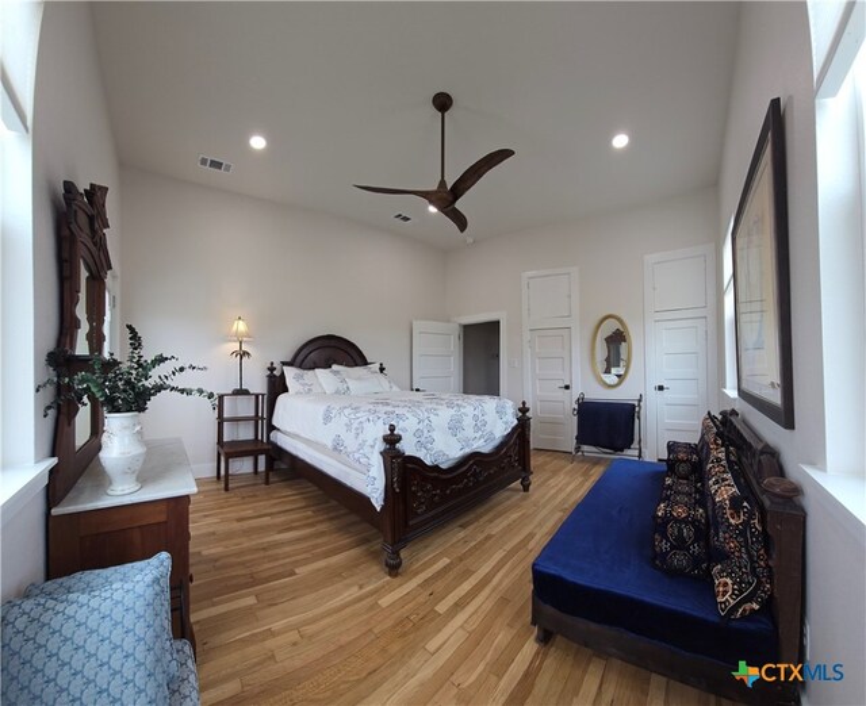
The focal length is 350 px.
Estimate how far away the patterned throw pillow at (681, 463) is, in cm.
229.5
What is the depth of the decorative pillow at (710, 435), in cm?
223.6
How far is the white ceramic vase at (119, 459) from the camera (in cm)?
134.6
